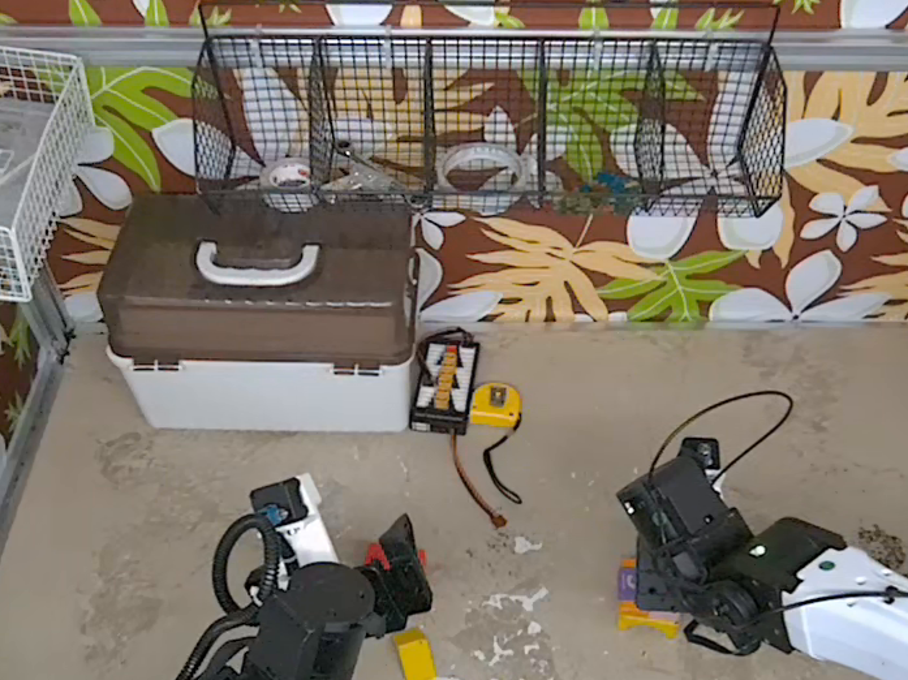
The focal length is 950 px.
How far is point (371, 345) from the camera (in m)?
1.018
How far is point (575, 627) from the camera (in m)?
0.970
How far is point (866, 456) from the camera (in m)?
1.111
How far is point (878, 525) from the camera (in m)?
1.048
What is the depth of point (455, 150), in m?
0.998
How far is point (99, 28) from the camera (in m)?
0.946
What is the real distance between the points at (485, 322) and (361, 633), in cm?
71.8
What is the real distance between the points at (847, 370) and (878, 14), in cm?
43.6
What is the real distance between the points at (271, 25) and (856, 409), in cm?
79.4
